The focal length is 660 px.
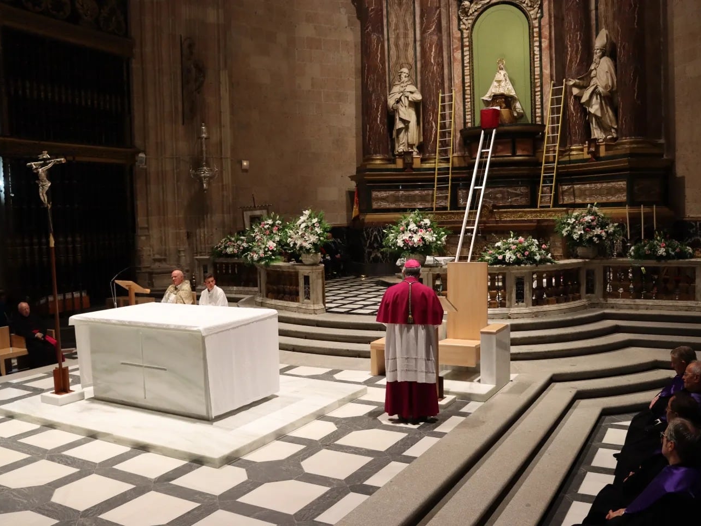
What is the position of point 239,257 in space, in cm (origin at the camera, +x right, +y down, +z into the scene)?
(-215, -11, 1284)

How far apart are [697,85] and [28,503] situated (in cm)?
1372

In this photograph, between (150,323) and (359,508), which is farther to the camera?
(150,323)

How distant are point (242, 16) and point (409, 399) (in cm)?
1326

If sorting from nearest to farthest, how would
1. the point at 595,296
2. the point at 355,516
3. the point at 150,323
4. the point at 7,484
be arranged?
the point at 355,516 < the point at 7,484 < the point at 150,323 < the point at 595,296

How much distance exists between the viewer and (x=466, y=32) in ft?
52.0

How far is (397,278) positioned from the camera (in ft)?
46.5

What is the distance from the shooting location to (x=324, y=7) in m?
18.3

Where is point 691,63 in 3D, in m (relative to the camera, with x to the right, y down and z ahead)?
(7.00, -4.08, 13.41)

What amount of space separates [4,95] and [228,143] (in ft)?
16.6

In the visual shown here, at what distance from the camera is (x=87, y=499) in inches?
195

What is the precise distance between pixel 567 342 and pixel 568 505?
4199 mm

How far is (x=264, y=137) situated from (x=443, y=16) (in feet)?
17.8

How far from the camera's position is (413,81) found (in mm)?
16083

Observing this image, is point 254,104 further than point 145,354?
Yes

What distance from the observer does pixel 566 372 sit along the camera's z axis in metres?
7.89

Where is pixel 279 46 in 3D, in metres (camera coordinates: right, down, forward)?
(-1.91, -5.79, 17.70)

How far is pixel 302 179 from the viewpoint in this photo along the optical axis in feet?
59.4

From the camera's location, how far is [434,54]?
52.4 feet

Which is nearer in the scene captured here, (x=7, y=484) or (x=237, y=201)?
(x=7, y=484)

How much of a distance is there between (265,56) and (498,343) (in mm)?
12479

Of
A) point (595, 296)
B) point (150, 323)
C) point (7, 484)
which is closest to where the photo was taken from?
point (7, 484)

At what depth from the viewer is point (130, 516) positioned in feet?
15.2
